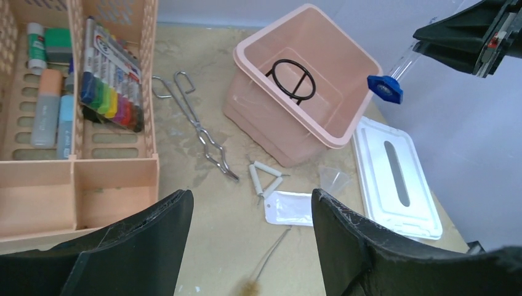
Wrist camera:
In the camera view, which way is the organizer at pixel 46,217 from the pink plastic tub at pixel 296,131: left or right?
Left.

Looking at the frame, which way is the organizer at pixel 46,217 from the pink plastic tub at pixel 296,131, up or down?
Down.

